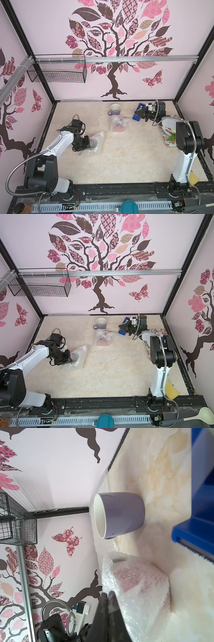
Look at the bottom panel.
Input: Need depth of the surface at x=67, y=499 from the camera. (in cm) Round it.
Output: approx. 67 centimeters
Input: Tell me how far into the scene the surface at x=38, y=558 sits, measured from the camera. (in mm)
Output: approx. 751 millimeters
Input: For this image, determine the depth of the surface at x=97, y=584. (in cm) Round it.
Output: approx. 84 centimeters
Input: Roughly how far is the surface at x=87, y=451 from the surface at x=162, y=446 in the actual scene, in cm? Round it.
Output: approx. 26 centimeters
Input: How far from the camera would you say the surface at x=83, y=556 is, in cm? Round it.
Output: approx. 83 centimeters
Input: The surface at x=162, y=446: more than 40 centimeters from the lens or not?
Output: no
